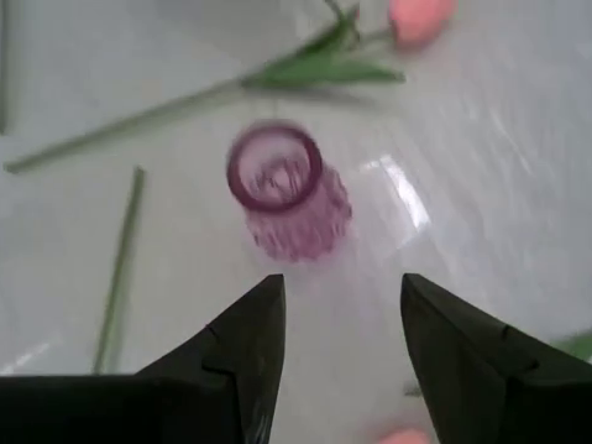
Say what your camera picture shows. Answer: It shows a see-through purplish vase on a shiny whitish surface with pink flowers and green stems scattered around it, seen past my black gripper fingers.
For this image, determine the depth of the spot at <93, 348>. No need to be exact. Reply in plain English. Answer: 27 cm or so.
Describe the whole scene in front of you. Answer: A small purple-pink vase stands on a pale, glossy surface, with a pink tulip and green stems lying around it. Part of another pink flower shows at the bottom edge. My two black gripper fingers reach in from below, open and with nothing between them.
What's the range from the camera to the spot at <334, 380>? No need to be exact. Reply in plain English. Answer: About 24 cm from the camera.
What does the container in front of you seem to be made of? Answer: Tinted glass or clear plastic.
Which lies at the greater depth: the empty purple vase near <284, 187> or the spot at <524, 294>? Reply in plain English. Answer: The spot at <524, 294> is further away.
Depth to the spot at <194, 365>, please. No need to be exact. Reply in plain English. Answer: The camera is 6 cm from the spot at <194, 365>.
